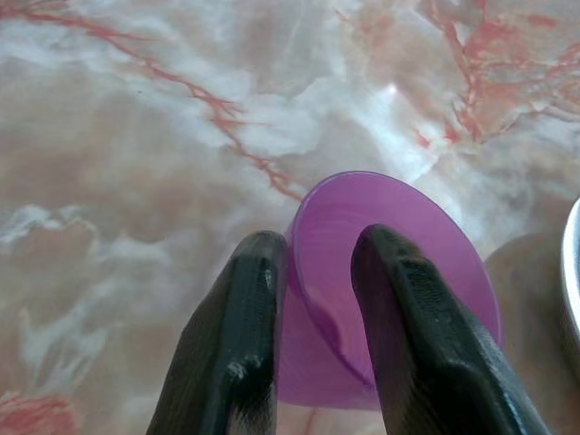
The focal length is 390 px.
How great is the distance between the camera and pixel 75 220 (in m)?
0.201

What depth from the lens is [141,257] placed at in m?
0.194

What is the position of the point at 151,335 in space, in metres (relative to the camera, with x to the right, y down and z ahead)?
(-0.063, 0.054, 0.175)

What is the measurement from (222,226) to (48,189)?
0.322 ft

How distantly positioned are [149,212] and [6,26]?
198 mm

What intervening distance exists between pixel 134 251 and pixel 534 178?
24.4 cm

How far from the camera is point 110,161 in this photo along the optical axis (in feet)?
0.729

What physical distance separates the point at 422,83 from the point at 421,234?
7.23 inches

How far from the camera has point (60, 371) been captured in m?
0.165

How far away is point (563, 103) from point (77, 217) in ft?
1.098

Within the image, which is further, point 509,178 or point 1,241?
point 509,178

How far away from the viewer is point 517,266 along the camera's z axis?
0.213 m

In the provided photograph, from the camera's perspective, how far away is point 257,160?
0.759 feet

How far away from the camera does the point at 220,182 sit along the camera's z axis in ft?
0.725

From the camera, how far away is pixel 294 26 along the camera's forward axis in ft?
0.990

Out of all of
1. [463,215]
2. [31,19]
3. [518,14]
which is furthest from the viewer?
[518,14]

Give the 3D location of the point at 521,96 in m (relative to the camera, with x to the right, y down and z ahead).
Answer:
(0.171, -0.089, 0.283)

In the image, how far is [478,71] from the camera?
0.962 feet

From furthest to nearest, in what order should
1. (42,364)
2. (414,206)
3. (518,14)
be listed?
(518,14) → (42,364) → (414,206)

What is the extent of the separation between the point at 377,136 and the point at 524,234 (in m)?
0.105

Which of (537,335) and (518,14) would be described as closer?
(537,335)

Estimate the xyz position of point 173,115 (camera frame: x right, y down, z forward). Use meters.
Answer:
(-0.074, -0.064, 0.244)

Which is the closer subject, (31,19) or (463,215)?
(463,215)
